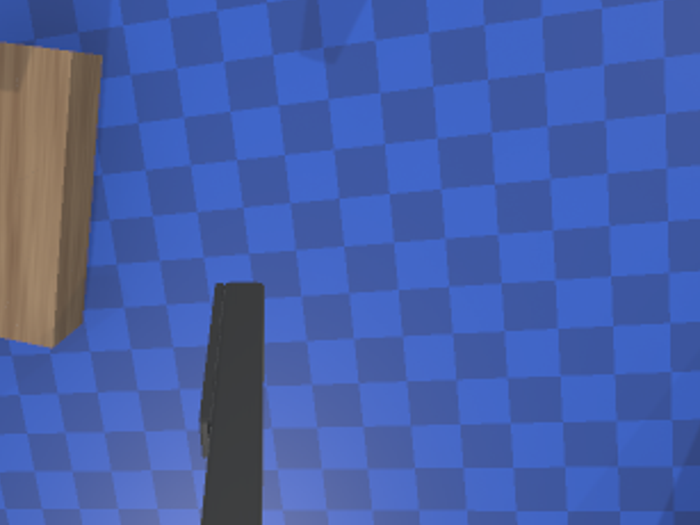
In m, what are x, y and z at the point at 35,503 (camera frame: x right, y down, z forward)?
(-0.115, 0.088, 0.210)

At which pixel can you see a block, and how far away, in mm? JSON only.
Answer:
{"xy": [17, 188], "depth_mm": 156}

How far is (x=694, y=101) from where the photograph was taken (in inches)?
6.57

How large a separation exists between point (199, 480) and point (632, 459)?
5.34 inches

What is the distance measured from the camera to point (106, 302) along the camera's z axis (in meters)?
0.187

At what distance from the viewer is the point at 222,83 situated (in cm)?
16.6

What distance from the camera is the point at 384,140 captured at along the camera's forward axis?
171 millimetres

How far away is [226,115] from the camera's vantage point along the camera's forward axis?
0.169m

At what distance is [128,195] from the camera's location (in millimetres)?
176

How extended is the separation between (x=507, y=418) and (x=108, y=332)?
0.130 m

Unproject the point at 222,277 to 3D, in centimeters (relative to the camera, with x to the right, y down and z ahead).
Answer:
(-4.1, 0.5, 18.4)

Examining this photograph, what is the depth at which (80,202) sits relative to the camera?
16.9 cm

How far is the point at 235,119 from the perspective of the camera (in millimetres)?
169

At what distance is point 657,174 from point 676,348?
0.051m
